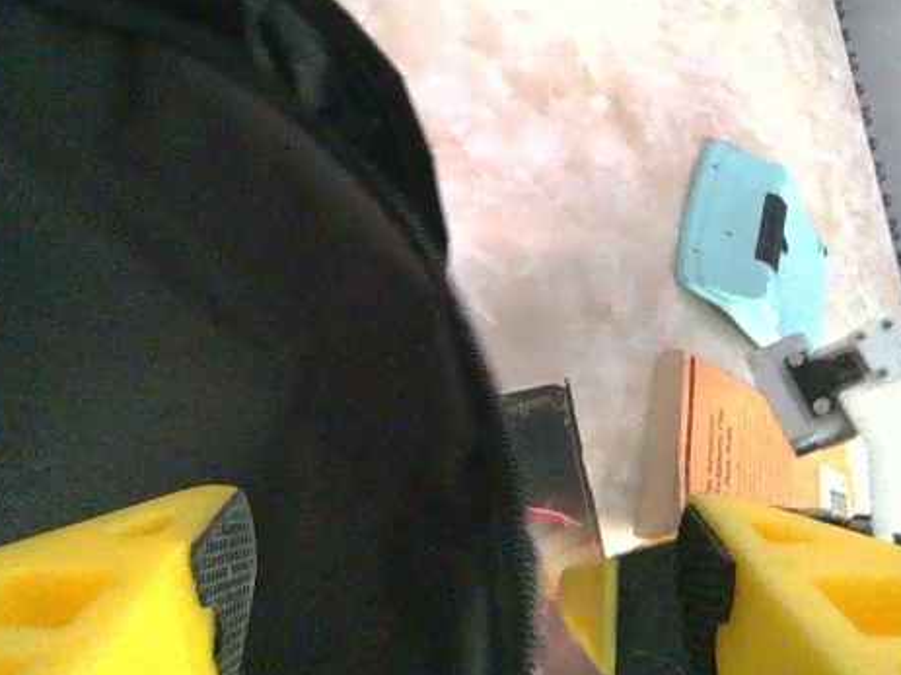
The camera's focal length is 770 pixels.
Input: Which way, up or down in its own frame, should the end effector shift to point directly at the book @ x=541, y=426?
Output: Down.
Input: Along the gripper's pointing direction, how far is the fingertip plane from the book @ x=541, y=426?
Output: 0.228 m.
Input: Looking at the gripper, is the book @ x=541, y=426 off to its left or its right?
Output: Right.
